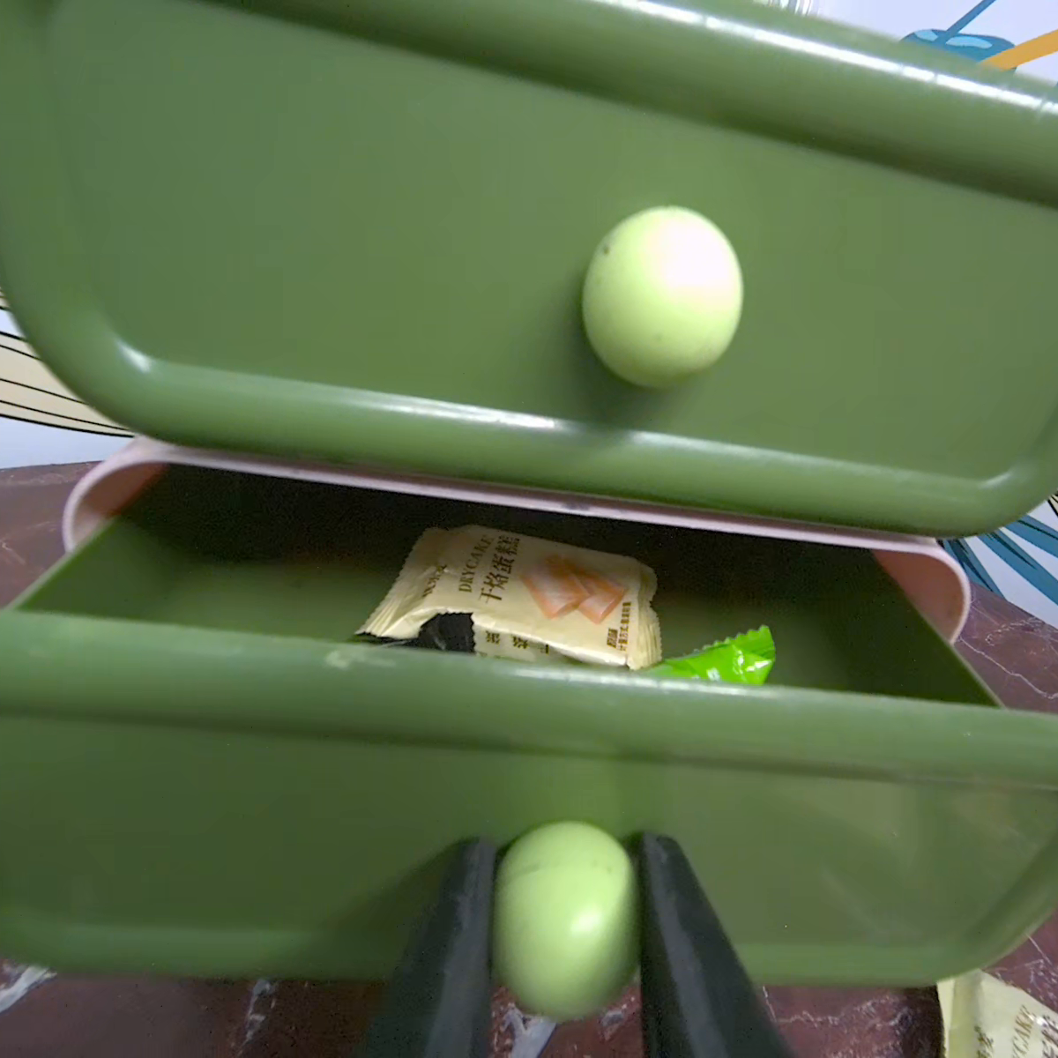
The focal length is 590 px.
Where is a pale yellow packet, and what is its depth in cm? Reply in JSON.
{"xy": [550, 597], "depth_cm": 15.3}
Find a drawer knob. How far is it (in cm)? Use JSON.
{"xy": [662, 284], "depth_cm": 8.2}
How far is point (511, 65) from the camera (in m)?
0.08
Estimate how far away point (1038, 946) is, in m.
0.23
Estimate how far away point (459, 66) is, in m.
0.08
